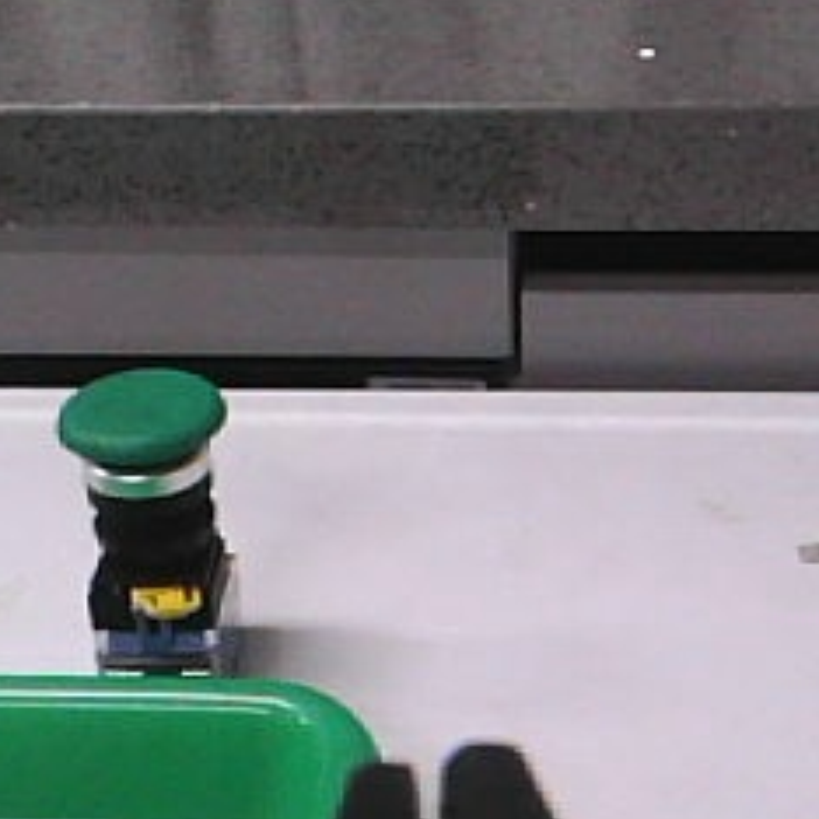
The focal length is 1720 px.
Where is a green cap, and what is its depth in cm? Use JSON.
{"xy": [145, 418], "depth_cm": 39.0}
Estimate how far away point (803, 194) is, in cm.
50.4
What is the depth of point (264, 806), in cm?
37.6
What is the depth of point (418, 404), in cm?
55.0
